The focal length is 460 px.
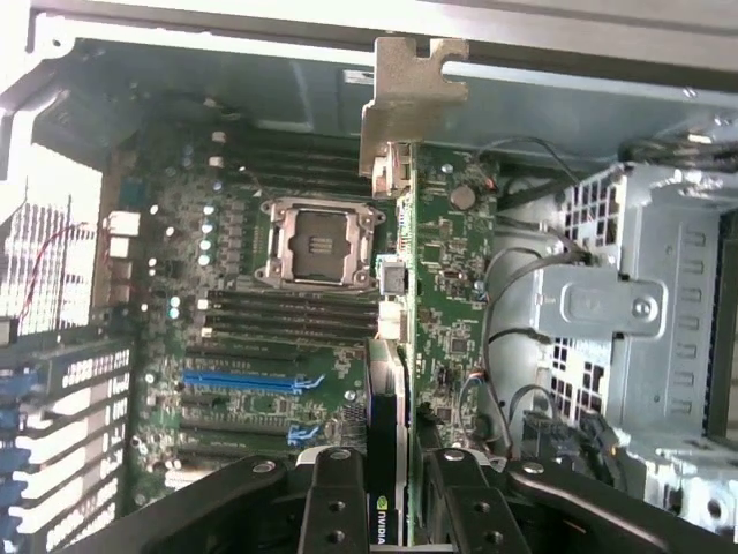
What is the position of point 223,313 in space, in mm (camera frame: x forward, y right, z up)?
(368, -118, -25)

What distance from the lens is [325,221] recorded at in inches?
14.72

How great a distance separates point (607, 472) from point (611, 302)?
0.112 meters

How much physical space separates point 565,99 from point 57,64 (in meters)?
0.274

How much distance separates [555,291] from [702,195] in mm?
104

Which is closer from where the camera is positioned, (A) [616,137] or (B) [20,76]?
(B) [20,76]

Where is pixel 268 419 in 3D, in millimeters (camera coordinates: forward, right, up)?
(373, -82, -113)

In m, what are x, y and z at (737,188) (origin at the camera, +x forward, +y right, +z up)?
(0.261, 0.215, 0.054)

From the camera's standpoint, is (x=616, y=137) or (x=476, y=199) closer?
(x=616, y=137)

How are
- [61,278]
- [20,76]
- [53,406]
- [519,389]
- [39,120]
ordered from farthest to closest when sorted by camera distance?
[519,389] → [61,278] → [53,406] → [39,120] → [20,76]

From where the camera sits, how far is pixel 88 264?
0.326 m

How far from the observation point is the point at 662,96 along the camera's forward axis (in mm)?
236

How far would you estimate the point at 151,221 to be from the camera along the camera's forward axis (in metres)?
0.370

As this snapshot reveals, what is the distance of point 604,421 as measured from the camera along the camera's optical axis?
298 millimetres

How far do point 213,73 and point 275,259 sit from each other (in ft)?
0.471

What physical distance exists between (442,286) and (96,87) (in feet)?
0.911

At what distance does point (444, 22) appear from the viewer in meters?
0.397

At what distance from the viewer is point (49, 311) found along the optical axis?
287 millimetres

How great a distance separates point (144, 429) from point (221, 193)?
0.205m

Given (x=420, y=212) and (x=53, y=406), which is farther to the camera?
(x=420, y=212)

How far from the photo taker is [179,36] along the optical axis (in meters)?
0.227

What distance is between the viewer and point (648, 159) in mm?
316

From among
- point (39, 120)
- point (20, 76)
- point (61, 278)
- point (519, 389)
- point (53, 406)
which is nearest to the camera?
point (20, 76)
